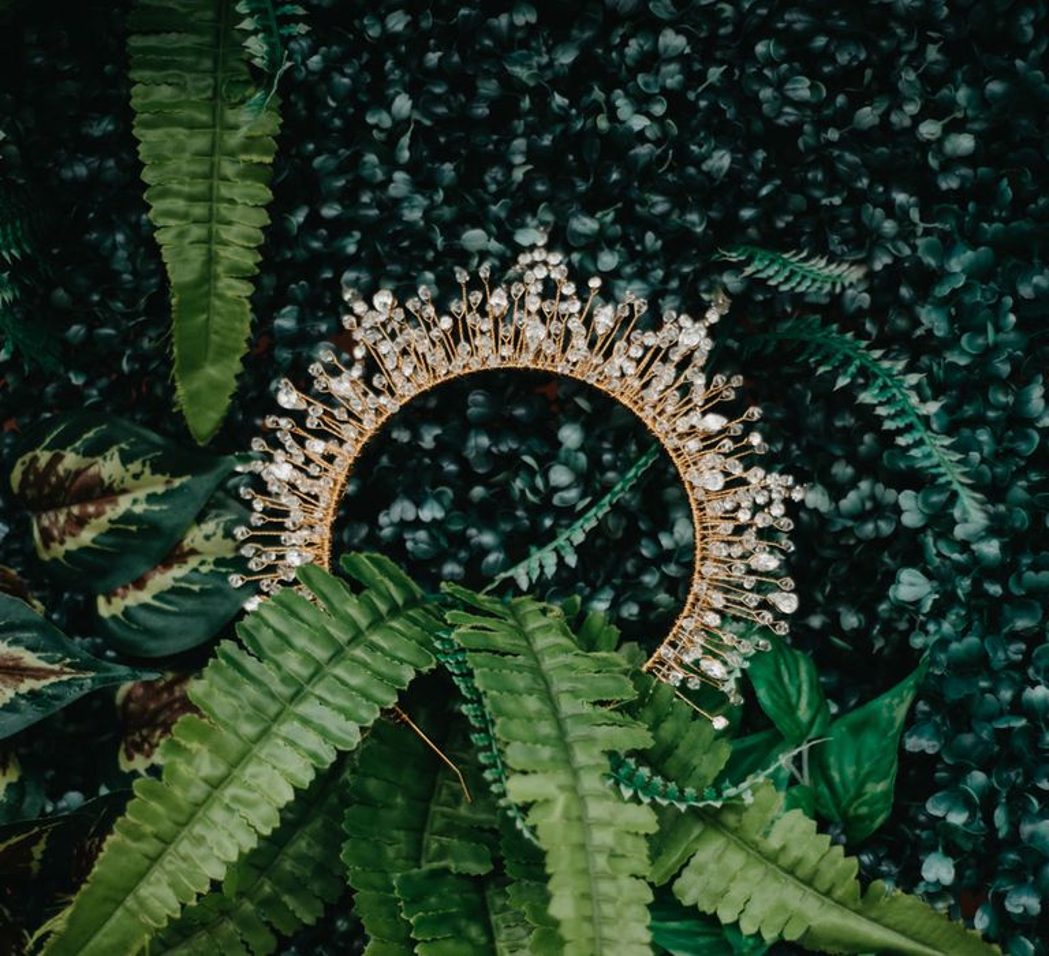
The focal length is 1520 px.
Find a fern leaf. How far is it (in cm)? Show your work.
Location: (566, 766)
Edges: (511, 602), (628, 955)
Size in pixels = √((628 - 511)² + (955 - 602)²) = 372 px
Physical size ≈ 12.8 cm
Distance = focal length × physical size / size in pixels = 1520 × 12.8 / 372 = 52.3 cm
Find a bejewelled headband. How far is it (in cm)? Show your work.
Location: (559, 350)
Edges: (280, 383), (796, 493)
Size in pixels = √((796 - 280)² + (493 - 383)²) = 528 px
Physical size ≈ 21.1 cm
Distance = focal length × physical size / size in pixels = 1520 × 21.1 / 528 = 60.7 cm
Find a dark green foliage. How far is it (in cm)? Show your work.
Location: (885, 402)
Edges: (792, 320), (986, 503)
Size in pixels = √((986 - 792)² + (503 - 320)²) = 267 px
Physical size ≈ 10.4 cm
Distance = focal length × physical size / size in pixels = 1520 × 10.4 / 267 = 59.2 cm
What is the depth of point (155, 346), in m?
0.637
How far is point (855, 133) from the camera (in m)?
0.602
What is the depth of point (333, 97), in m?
0.606
